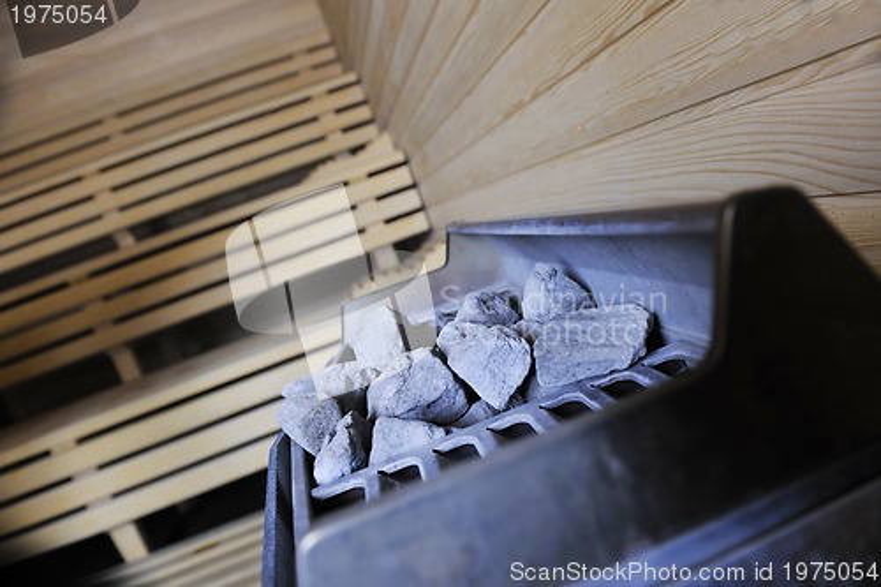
How far is the gray stone seen at x=591, y=342 from where the picture was taken? Round it.
about 52 centimeters
What's the camera depth reading for the spot at pixel x=483, y=268? Round it.
about 83 centimeters
Which is the more faraway one, the spot at pixel x=807, y=120 or the pile of sauna stones?
the pile of sauna stones
What distance separates the spot at pixel x=855, y=226 from the camera? Round it.
about 42 centimeters
